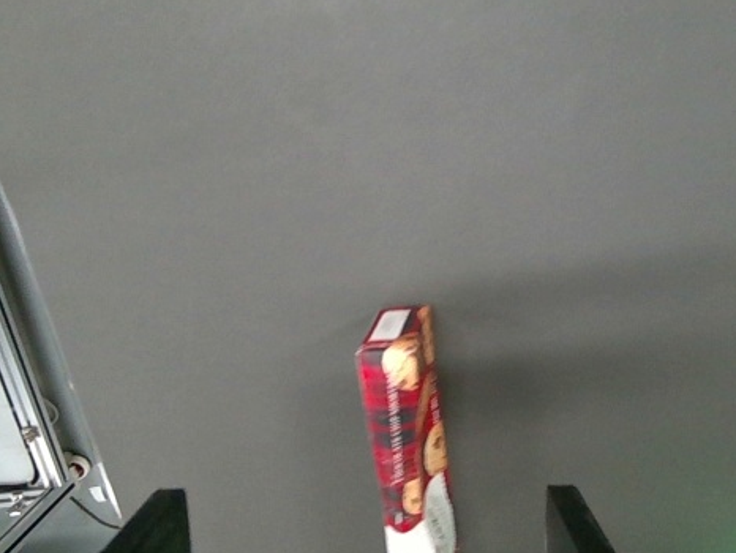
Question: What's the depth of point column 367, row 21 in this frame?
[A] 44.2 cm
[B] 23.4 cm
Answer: A

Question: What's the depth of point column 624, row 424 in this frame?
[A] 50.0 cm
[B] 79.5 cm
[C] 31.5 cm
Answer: A

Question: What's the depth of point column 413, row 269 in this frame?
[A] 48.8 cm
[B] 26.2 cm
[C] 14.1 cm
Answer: A

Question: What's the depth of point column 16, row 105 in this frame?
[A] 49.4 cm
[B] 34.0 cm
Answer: A

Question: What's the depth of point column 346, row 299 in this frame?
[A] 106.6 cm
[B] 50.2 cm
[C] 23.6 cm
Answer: B

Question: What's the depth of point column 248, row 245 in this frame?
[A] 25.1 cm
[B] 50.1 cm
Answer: B

